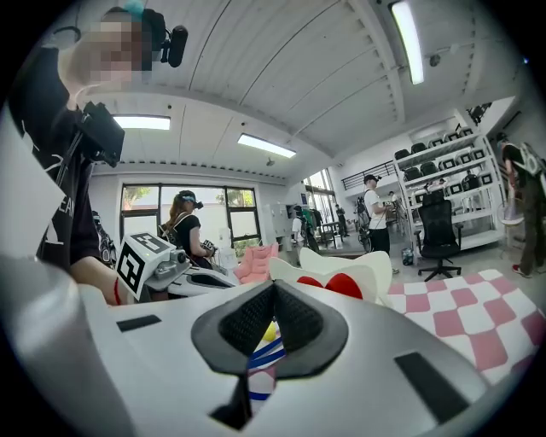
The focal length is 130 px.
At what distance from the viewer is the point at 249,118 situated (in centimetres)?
164.0

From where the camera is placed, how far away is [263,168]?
11.750 ft

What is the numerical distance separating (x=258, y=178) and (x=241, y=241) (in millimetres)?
1924

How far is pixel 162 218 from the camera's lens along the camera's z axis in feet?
8.086

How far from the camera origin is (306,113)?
1.854 m

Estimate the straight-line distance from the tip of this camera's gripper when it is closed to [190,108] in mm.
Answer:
2316

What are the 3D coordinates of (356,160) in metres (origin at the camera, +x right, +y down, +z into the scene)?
(4.091, -2.753, 5.501)

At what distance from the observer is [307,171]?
3.792 m

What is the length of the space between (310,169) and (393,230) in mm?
3294

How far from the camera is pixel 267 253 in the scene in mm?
2203

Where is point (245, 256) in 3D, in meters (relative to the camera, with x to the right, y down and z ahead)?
(-0.527, 0.739, 2.256)

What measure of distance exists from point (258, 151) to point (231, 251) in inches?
92.54

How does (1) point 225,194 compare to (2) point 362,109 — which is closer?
(2) point 362,109

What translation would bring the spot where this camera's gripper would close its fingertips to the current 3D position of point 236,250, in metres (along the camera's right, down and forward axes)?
(-1.040, 0.913, 3.347)

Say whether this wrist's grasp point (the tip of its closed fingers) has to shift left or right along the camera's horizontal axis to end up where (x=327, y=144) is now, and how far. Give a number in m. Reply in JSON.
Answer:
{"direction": "right", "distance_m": 1.301}

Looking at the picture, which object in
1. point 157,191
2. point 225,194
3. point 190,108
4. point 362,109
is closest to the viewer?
point 190,108

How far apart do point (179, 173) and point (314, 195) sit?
442.7 centimetres

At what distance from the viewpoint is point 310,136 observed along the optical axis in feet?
8.156

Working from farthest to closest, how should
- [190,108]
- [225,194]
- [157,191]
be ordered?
[225,194], [157,191], [190,108]

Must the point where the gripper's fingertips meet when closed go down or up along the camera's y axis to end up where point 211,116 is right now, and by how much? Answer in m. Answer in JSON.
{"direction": "up", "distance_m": 1.584}

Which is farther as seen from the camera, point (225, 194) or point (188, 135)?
point (225, 194)

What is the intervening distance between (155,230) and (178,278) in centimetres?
334.5

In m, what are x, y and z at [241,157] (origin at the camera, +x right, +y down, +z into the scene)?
(-0.793, -1.401, 2.870)

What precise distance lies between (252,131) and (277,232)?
2.508 m

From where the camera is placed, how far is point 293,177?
4.272 metres

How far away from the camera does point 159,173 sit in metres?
2.299

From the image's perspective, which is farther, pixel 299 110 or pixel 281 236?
pixel 281 236
